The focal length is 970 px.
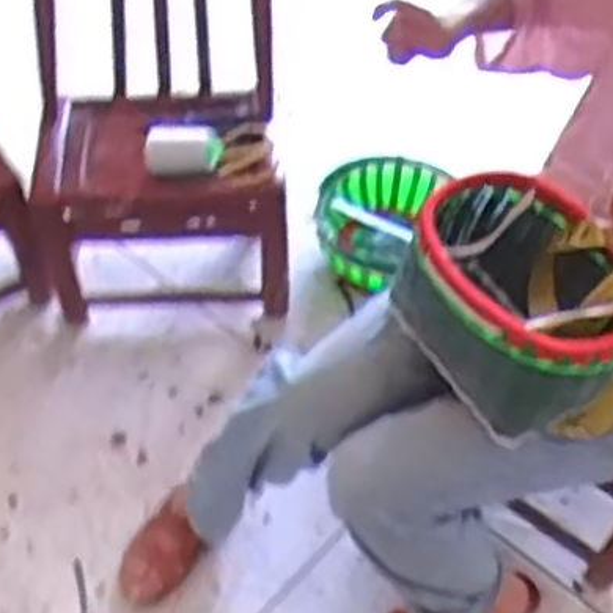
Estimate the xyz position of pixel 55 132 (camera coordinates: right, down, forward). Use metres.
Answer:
(-0.404, -0.280, 1.568)

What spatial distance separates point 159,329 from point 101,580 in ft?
1.536

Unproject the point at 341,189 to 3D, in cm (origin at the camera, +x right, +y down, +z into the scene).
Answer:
(6.5, -21.4, 176.7)

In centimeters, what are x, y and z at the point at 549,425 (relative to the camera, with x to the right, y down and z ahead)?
(25.2, 12.3, 100.6)

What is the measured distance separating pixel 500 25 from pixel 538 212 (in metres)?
0.336

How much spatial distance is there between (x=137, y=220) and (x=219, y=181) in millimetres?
141

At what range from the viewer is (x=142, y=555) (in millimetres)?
1344

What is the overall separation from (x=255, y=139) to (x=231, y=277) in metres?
0.271

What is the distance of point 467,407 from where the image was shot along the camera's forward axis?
102.8 cm

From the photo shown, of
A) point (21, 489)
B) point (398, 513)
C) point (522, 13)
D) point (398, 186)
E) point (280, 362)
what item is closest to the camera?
point (398, 513)

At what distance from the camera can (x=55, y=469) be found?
1.454 metres

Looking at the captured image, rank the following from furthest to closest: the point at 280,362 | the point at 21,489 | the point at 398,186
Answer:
the point at 398,186
the point at 21,489
the point at 280,362

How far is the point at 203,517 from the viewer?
1285 millimetres

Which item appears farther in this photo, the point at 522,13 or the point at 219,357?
the point at 219,357

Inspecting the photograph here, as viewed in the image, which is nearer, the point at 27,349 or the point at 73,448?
the point at 73,448

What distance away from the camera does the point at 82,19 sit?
1.603 metres

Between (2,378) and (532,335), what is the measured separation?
1.031 metres

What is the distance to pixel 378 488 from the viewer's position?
101.4 centimetres

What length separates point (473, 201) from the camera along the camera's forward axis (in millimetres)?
1094

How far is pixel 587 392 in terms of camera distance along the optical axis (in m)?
0.976

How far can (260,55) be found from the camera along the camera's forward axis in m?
1.605

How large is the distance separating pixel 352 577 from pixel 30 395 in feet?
2.054

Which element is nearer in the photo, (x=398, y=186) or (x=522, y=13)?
(x=522, y=13)
